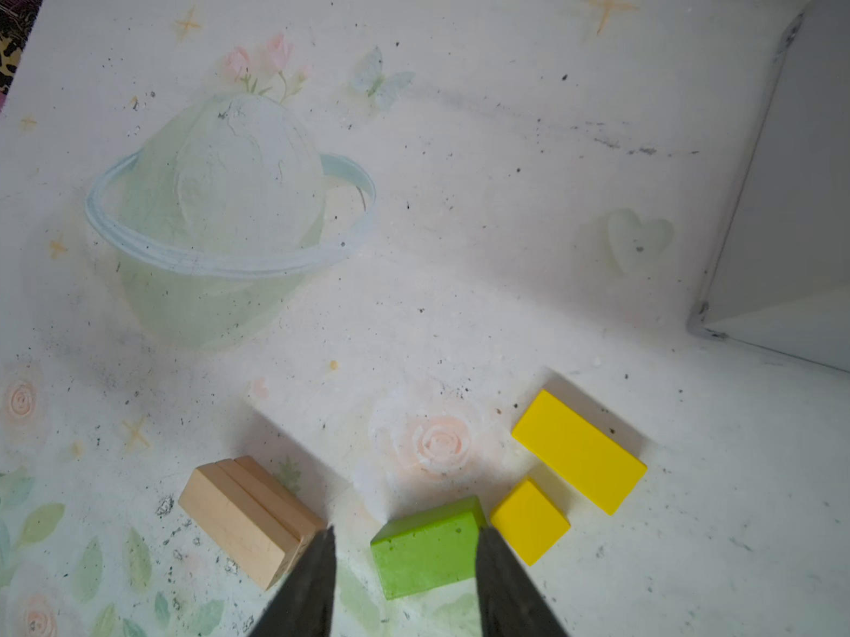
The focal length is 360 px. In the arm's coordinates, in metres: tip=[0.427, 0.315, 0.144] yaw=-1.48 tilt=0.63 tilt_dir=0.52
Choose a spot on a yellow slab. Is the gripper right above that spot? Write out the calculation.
Yellow slab: at (579, 451)
Going straight down, the gripper lands at: (466, 454)
Gap right in the image ≈ 0.060 m
Gap up in the image ≈ 0.007 m
Image right, in the arm's axes = (cos(yaw), sin(yaw)) = (cos(-1.48), sin(-1.48)) = (0.091, -0.996)
Image up, in the arm's axes = (-sin(yaw), cos(yaw)) = (0.996, 0.091)
Move = gap right × image right + gap up × image up = 0.060 × (0.091, -0.996) + 0.007 × (0.996, 0.091) = (0.012, -0.059) m
Target = tip + move = (0.427, 0.315) + (0.012, -0.059) = (0.439, 0.256) m
Distance to move = √(0.012² + (-0.059)²) = 0.060 m
Lined up (within 0.02 m)? 0.060 ≥ 0.02, so no
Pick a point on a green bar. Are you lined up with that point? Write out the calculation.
Green bar: at (427, 549)
Going straight down, the gripper lands at: (466, 454)
Gap right in the image ≈ -0.018 m
Gap up in the image ≈ -0.042 m
Image right, in the arm's axes = (cos(yaw), sin(yaw)) = (cos(-1.48), sin(-1.48)) = (0.091, -0.996)
Image up, in the arm's axes = (-sin(yaw), cos(yaw)) = (0.996, 0.091)
Move = gap right × image right + gap up × image up = -0.018 × (0.091, -0.996) + (-0.042) × (0.996, 0.091) = (-0.043, 0.014) m
Target = tip + move = (0.427, 0.315) + (-0.043, 0.014) = (0.384, 0.329) m
Distance to move = √((-0.043)² + 0.014²) = 0.045 m
Lined up (within 0.02 m)? 0.045 ≥ 0.02, so no
